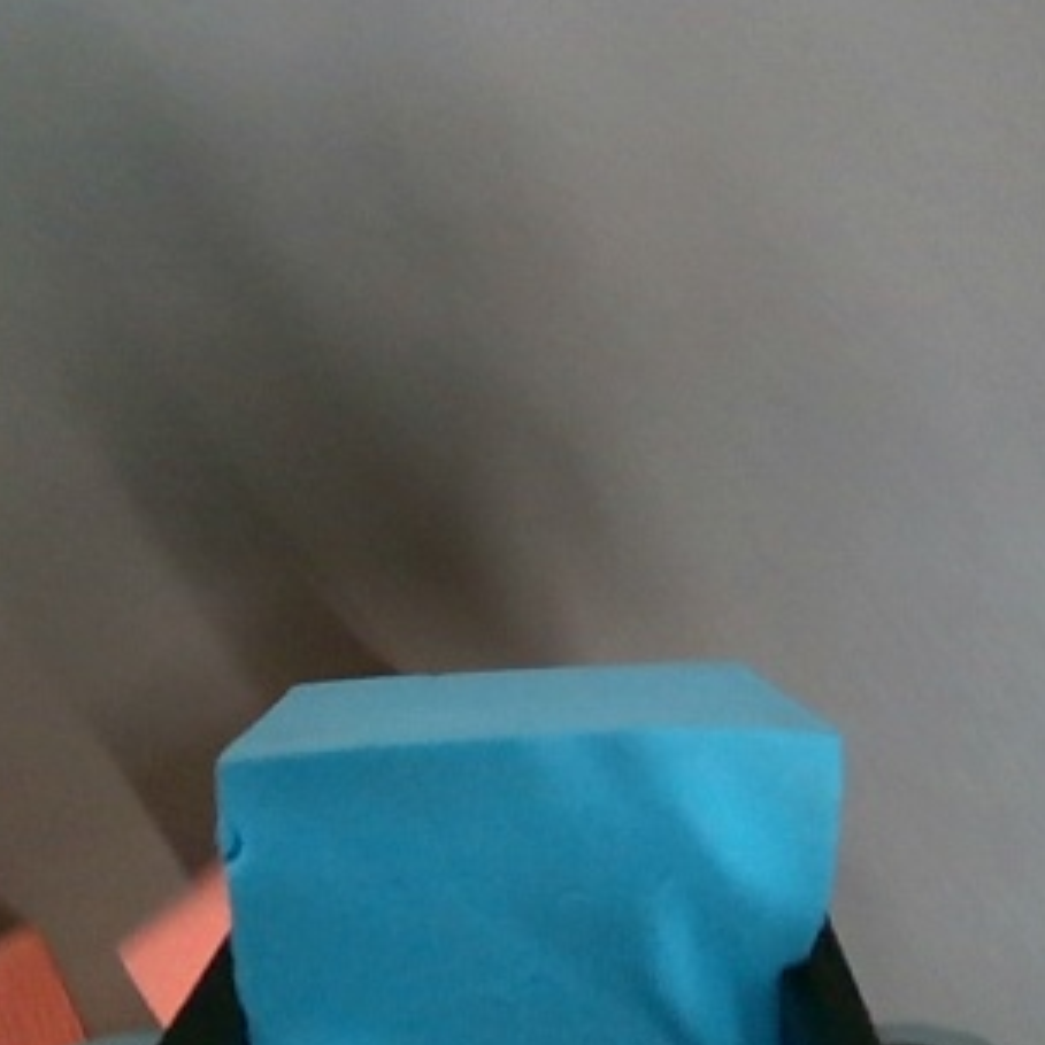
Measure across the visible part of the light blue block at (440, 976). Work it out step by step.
Physical span ≈ 5.3 cm
Opposite edges: (239, 976), (774, 976)
Span in the image = 774 − 239 = 535 px
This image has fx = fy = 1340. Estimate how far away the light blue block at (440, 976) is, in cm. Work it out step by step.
Depth = focal length × physical span / span in the image = 1340 × 5.3 / 535 = 13.3 cm
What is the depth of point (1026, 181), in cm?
28.6
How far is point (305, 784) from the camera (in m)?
0.13
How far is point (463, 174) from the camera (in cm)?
29.6
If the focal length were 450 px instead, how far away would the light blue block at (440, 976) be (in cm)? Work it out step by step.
Depth = focal length × physical span / span in the image = 450 × 5.3 / 535 = 4.5 cm
